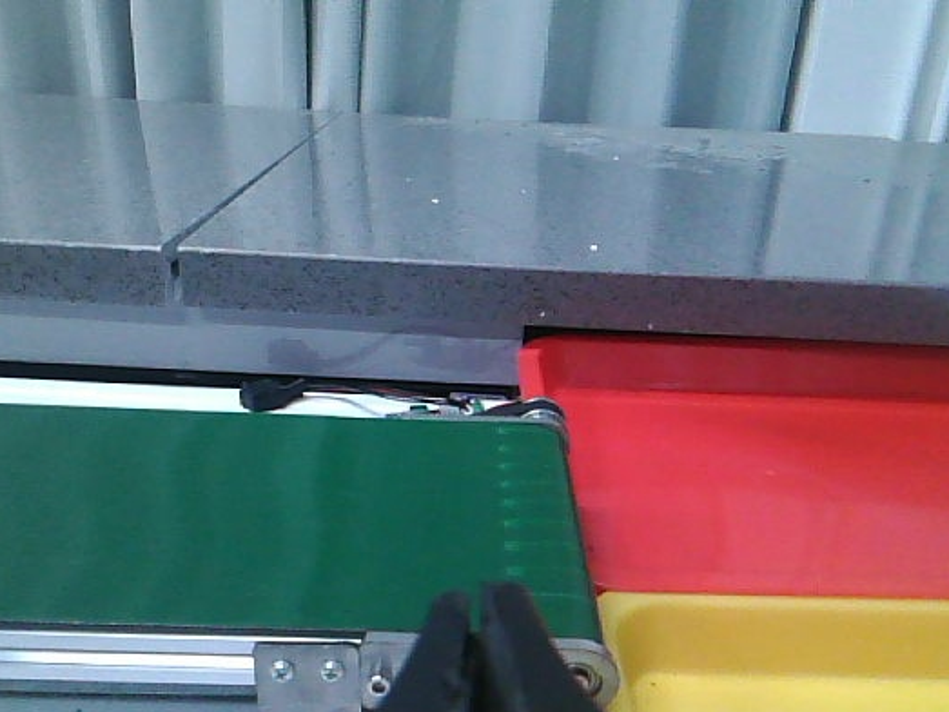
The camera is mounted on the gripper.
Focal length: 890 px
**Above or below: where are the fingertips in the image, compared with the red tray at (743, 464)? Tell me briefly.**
The fingertips appear below the red tray at (743, 464) in the image.

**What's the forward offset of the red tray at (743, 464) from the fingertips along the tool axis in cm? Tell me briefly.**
37.5 centimeters or so.

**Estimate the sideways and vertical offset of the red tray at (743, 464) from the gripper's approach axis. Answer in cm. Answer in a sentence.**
The gripper should go 15.1 centimeters right and 13.6 centimeters down.

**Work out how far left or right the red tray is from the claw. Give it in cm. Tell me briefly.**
Should be 15.1 centimeters right.

